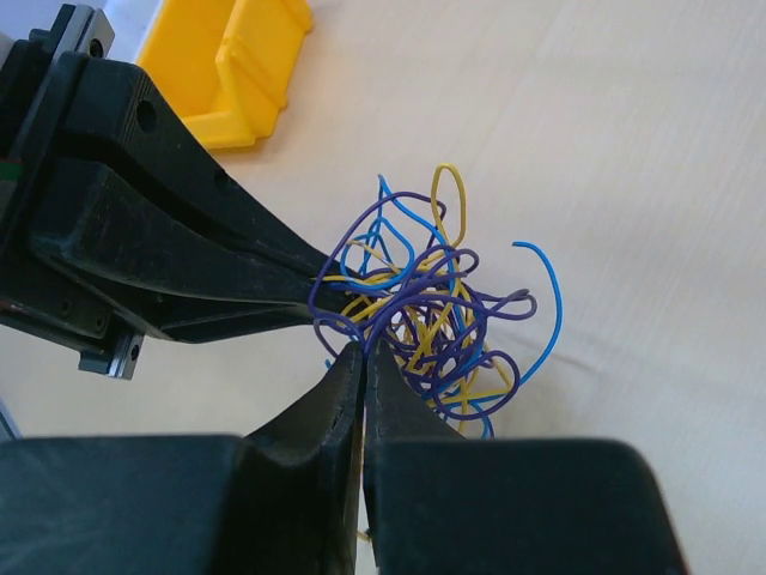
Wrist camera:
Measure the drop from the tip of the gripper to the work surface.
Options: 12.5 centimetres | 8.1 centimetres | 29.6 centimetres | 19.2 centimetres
12.5 centimetres
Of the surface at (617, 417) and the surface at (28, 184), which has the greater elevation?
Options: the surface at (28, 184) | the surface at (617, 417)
the surface at (28, 184)
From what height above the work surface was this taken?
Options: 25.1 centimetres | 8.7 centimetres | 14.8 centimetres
25.1 centimetres
